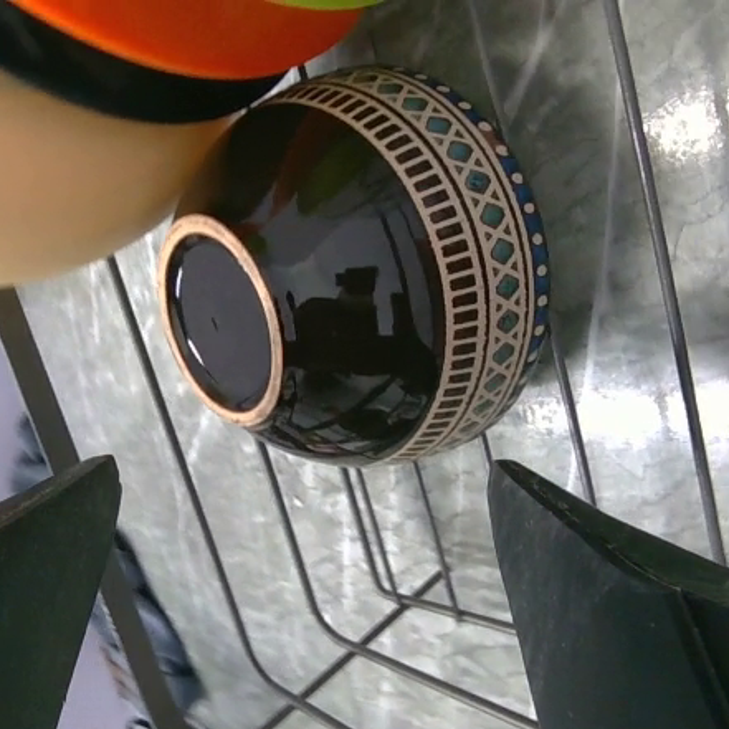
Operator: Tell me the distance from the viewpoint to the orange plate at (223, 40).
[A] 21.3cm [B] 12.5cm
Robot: [B]
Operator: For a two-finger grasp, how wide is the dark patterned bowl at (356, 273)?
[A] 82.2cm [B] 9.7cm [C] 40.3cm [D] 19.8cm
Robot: [B]
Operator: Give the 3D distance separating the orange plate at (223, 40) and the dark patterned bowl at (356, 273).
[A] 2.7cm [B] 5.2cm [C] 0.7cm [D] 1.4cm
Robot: [B]
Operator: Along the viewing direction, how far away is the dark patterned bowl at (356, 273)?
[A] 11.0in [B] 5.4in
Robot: [B]
